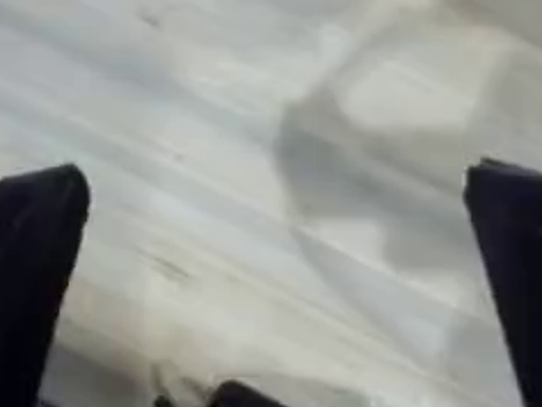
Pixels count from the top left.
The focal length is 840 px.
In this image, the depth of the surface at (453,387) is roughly 46.9 cm.
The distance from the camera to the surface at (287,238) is 46.6 cm.
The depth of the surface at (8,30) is 46.4 cm.
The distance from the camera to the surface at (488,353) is 46.2 cm.
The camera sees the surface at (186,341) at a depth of 49.1 cm.
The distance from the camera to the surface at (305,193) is 45.8 cm.
